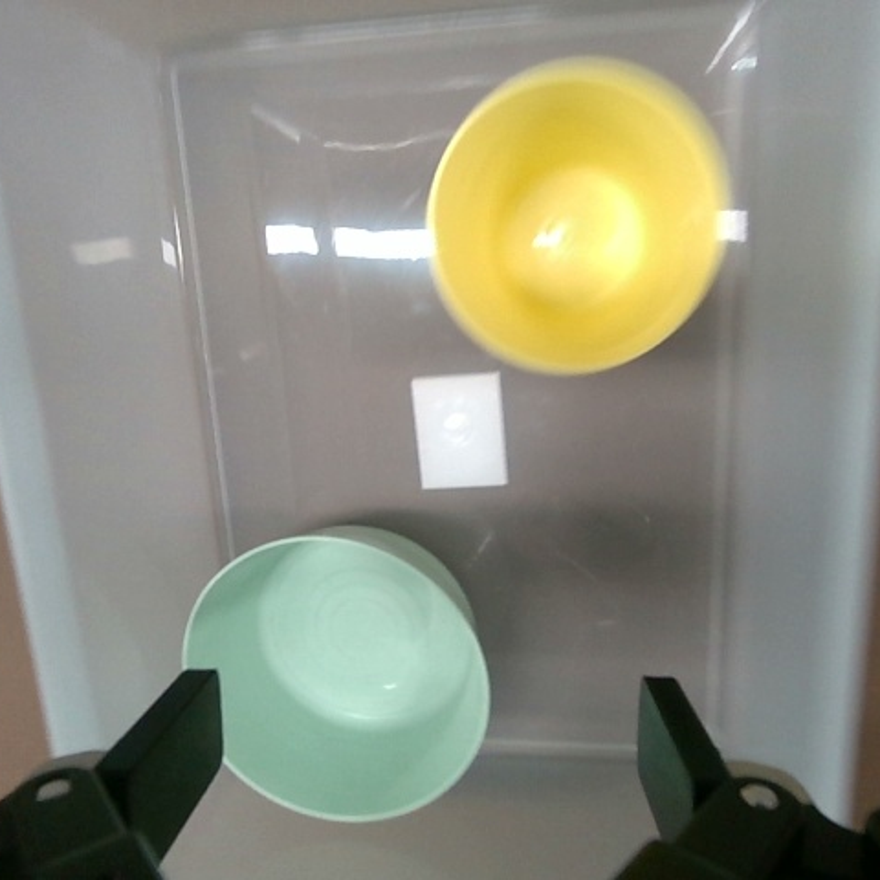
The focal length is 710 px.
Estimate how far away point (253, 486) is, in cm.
30.6
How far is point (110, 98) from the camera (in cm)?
24.6
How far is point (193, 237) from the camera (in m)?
0.28
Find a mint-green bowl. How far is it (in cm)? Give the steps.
Location: (338, 640)
Edges: (301, 537), (375, 819)
Apparent size = sqrt((375 - 301)^2 + (819 - 537)^2) = 292 px
Actual size ≈ 11.7 cm
Distance from the camera = focal length * actual size / apparent size = 710 * 11.7 / 292 = 28.4 cm
